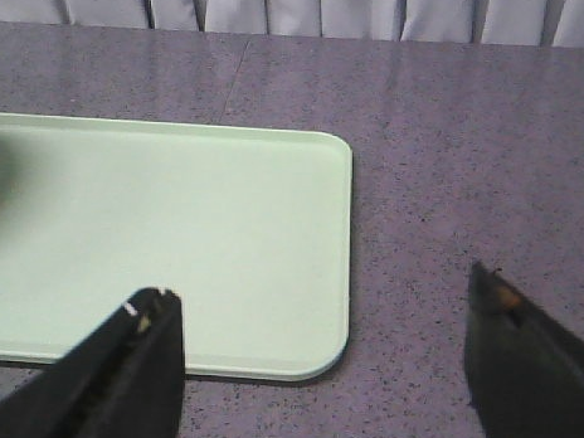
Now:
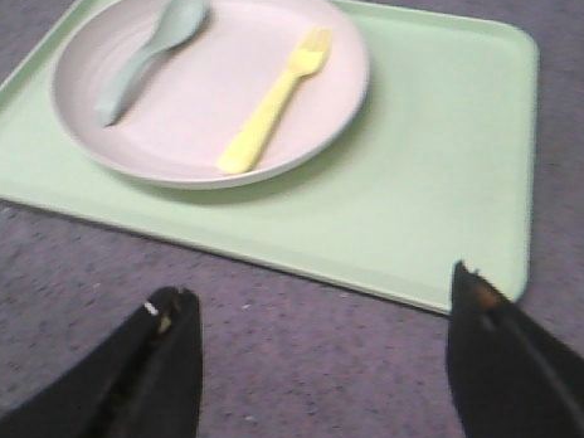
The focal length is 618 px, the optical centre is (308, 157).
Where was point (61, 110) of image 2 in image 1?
out of view
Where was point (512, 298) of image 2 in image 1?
[338, 355]
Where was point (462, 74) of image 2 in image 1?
[291, 175]
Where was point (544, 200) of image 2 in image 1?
[365, 270]
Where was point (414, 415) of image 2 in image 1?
out of view
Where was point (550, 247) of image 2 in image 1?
[372, 308]
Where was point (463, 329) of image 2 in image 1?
on the gripper
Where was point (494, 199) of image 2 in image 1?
[320, 273]
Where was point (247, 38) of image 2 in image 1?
[90, 160]
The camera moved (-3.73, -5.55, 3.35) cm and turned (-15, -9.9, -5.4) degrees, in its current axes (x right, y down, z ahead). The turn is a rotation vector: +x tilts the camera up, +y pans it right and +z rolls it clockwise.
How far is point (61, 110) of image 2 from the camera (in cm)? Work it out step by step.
Match in image 1: out of view, so can't triangulate
Depth ≈ 43.9 cm
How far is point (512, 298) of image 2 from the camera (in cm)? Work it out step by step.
Match in image 1: (338, 355)
Lens distortion: small
Corrected for the turn = (338, 355) rotated by (15, 9.9, 5.4) degrees = (432, 196)
Shift in y = 196 − 298 = -102 px
Pixels from centre = 196 − 157 = 39 px
Depth = (focal length × move down − pixels from centre × move ahead) ÷ shift = (618 × (-5.55) − 39 × 3.35) ÷ (-102) = (-3429.9 − 130.65) ÷ (-102) = -3560.55 ÷ (-102) = 34.9 cm
